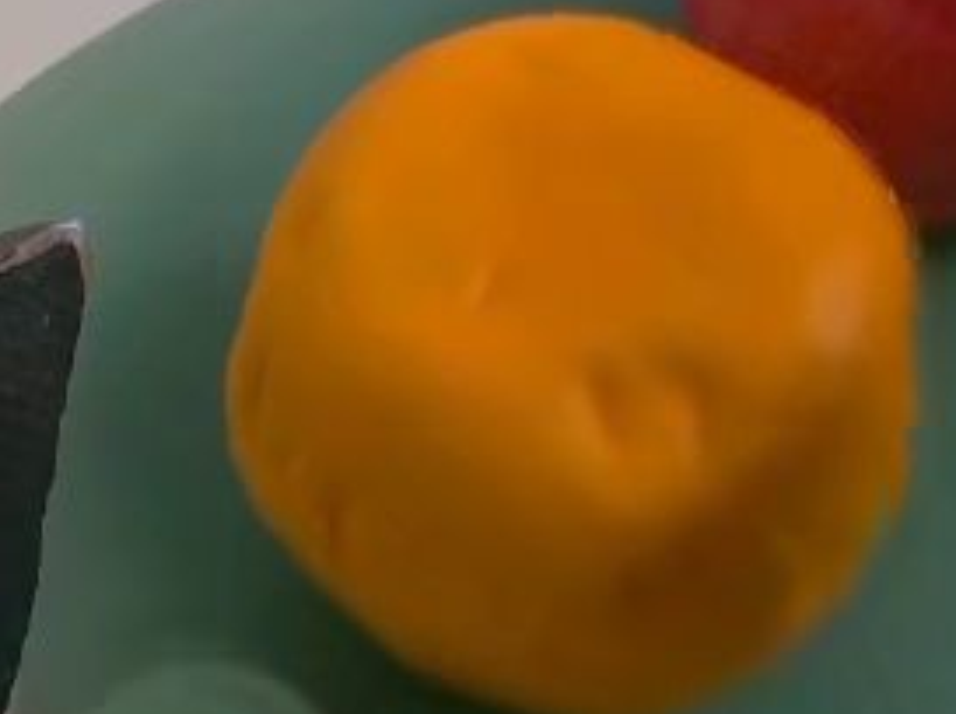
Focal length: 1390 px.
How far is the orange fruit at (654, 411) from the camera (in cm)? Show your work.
Physical size ≈ 6.2 cm
Edges: (279, 204), (877, 534)
Size in the image = √((877 − 279)² + (534 − 204)²) = 683 px
Depth = focal length × physical size ÷ size in the image = 1390 × 6.2 ÷ 683 = 12.6 cm
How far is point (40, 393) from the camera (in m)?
0.092
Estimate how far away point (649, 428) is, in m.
0.116
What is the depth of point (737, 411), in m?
0.116
